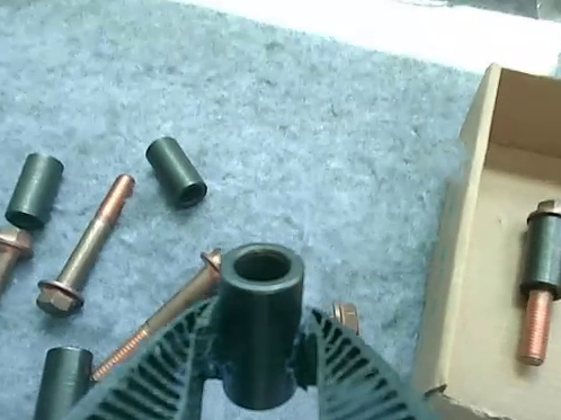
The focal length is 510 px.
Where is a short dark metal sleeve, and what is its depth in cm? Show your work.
Pixel: (183, 185)
Opposite edges: (154, 142), (195, 204)
Span in pixels = √((195 - 154)² + (204 - 142)²) = 74 px
True span ≈ 3.7 cm
Distance from the camera = focal length × true span / span in pixels = 510 × 3.7 / 74 = 25.5 cm
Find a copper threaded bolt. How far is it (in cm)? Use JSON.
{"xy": [10, 243], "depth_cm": 22.6}
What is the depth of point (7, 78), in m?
0.297
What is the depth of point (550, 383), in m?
0.209
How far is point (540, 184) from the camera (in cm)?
25.8
